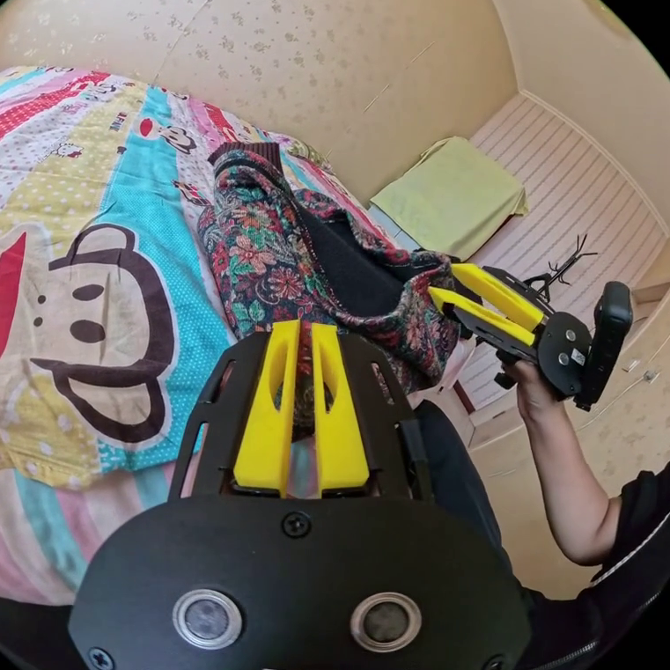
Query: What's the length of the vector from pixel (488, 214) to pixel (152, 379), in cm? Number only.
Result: 267.6
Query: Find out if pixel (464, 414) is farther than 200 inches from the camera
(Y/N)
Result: N.
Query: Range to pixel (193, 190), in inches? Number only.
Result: 14.0
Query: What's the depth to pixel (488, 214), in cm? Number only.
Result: 194.8
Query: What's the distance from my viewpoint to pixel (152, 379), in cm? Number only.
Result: 13.9
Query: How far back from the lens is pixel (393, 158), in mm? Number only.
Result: 2011
